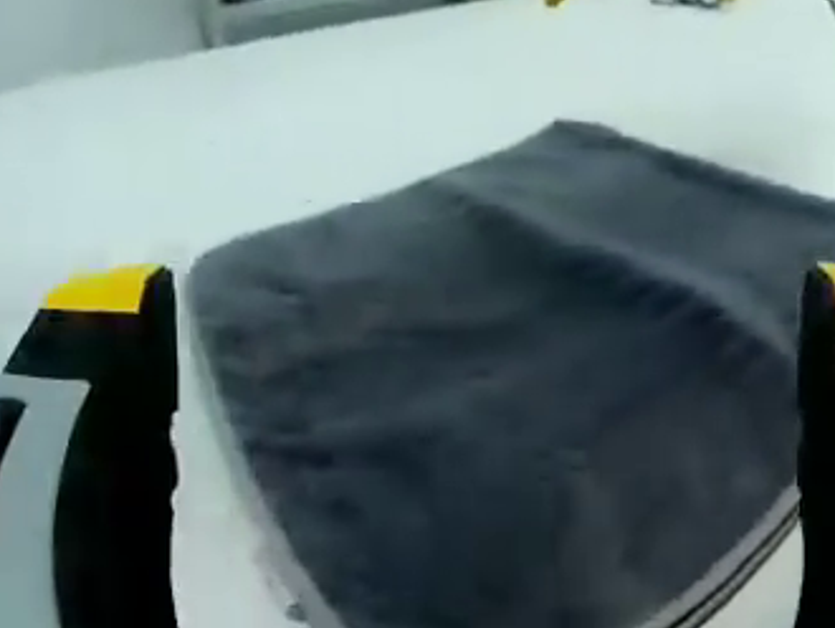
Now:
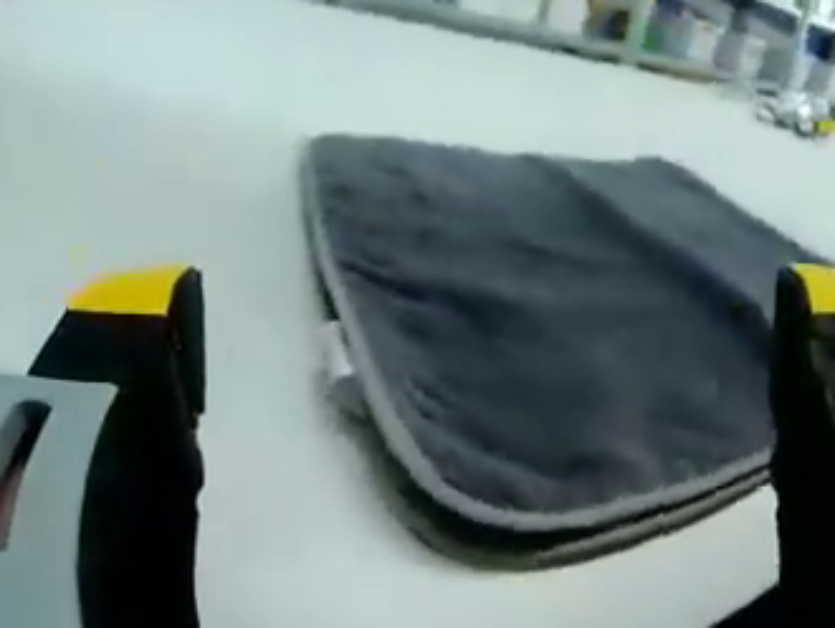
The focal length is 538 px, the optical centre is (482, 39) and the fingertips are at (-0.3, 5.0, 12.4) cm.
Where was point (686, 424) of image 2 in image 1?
[670, 513]
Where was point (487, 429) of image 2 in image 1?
[446, 613]
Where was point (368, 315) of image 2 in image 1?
[288, 508]
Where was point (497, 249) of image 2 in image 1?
[404, 348]
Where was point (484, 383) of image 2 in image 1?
[428, 554]
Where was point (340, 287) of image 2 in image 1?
[250, 484]
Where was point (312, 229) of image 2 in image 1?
[213, 402]
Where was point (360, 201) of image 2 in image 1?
[253, 346]
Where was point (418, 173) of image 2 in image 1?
[299, 272]
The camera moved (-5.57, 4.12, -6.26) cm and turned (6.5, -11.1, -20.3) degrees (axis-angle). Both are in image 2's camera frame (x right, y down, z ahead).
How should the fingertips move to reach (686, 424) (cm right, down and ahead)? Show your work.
In image 1: (670, 513)
Lens distortion: too large to triangulate
Estimated depth ≈ 15.3 cm
Right of the camera ≈ 7.7 cm
Down from the camera ≈ 14.5 cm
From the fingertips = (right, down, depth) − fingertips = (7.7, 14.5, 15.3) − (-0.3, 5.0, 12.4) = (8.0, 9.5, 2.9) cm
Between the fingers? no
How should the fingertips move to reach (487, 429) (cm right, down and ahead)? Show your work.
In image 1: (446, 613)
Lens distortion: too large to triangulate
Estimated depth ≈ 13.9 cm
Right of the camera ≈ 0.2 cm
Down from the camera ≈ 12.5 cm
From the fingertips = (right, down, depth) − fingertips = (0.2, 12.5, 13.9) − (-0.3, 5.0, 12.4) = (0.5, 7.5, 1.5) cm
Between the fingers? no
